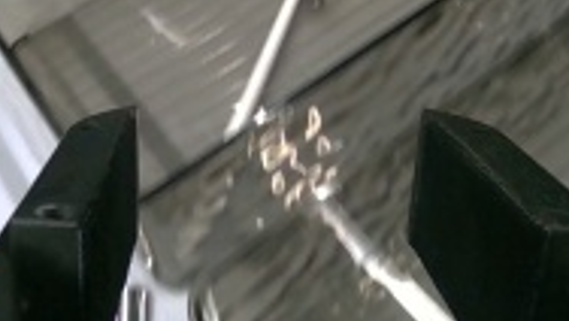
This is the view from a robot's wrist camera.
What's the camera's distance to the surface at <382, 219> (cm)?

23.2

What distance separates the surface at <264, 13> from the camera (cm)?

30.0

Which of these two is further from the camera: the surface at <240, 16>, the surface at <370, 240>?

surface at <240, 16>

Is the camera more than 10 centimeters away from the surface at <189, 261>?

Yes.

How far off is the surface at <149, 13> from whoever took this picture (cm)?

30.4

